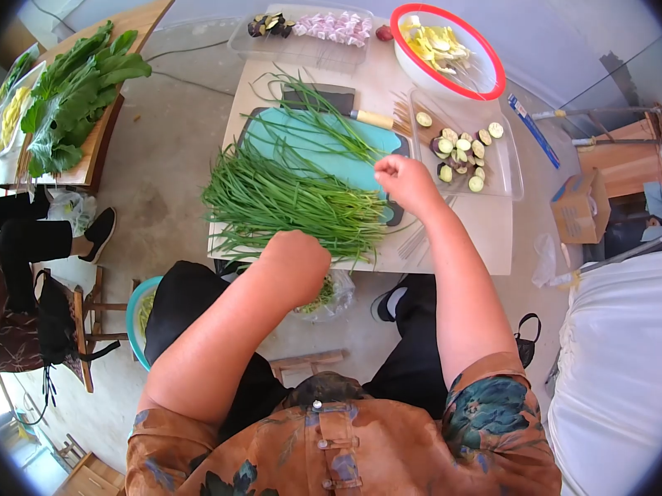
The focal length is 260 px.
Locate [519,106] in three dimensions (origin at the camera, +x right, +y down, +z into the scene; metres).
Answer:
(1.029, -0.761, 0.937)

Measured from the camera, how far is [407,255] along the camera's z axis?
0.56 meters

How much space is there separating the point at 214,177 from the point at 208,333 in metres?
0.37

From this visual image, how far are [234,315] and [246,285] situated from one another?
0.03 meters

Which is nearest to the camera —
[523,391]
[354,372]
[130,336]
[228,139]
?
[523,391]

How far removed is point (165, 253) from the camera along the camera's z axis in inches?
29.36

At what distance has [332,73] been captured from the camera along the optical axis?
480 mm

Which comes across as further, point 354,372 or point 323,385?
point 354,372

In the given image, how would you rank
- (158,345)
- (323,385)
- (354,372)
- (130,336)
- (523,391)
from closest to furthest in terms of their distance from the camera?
(523,391) → (158,345) → (323,385) → (130,336) → (354,372)

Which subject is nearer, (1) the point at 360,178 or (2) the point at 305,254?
(2) the point at 305,254

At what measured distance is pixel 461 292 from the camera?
302mm

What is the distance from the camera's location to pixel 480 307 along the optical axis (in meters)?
0.28

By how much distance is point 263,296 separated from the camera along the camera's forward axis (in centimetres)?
24.6

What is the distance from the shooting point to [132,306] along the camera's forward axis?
0.60m

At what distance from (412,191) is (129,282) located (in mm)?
973

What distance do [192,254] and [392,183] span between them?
0.68m

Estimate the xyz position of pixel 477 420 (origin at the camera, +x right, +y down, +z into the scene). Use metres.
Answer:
(0.155, 0.186, 0.191)

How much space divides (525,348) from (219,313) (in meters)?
0.77

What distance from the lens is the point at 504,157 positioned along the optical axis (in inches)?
23.63

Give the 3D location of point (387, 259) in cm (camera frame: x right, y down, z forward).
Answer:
(12.4, 2.5, 55.2)

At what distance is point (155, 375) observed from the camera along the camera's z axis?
21.7 cm

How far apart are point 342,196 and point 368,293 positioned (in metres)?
0.44

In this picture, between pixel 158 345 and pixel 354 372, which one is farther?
pixel 354 372
